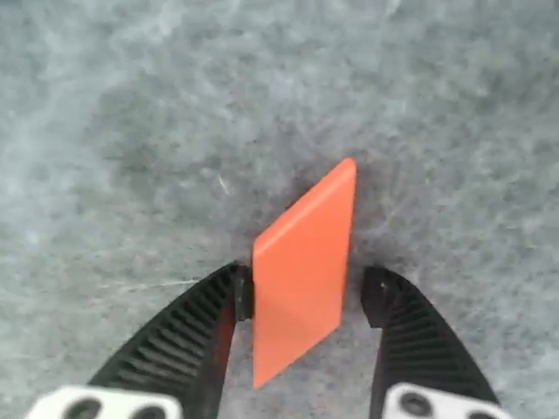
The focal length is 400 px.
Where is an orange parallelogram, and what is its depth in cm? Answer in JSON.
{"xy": [303, 270], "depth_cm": 10.4}
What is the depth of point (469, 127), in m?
0.09
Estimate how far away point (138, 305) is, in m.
0.11
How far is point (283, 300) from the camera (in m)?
0.11
